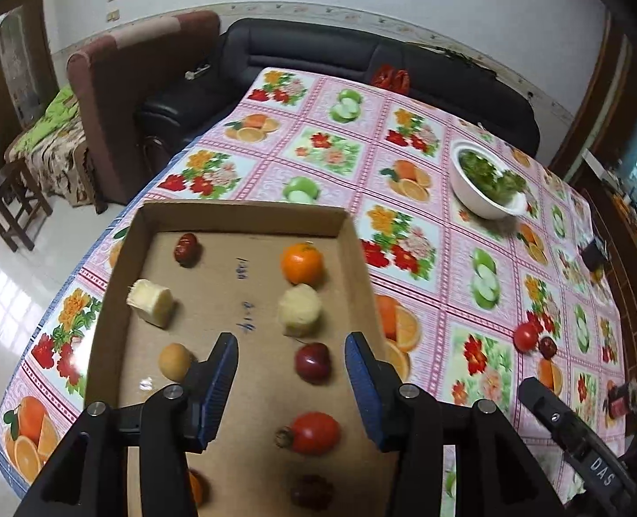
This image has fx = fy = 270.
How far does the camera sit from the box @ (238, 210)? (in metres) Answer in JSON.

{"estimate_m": 0.242}

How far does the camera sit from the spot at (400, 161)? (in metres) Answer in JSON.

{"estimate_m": 0.390}

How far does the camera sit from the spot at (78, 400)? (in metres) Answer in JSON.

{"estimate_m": 0.134}

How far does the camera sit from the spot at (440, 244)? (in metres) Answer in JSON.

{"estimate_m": 0.307}

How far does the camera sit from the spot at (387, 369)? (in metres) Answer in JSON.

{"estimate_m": 0.091}

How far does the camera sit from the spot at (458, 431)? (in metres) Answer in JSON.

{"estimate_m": 0.065}

